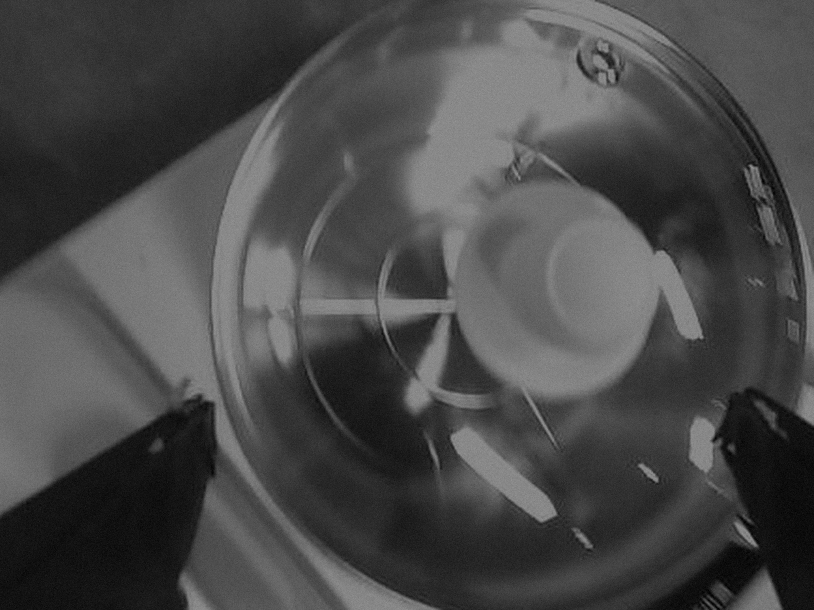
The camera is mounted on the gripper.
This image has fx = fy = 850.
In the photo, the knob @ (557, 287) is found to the right of the gripper.
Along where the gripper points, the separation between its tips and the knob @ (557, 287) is 5.1 centimetres.
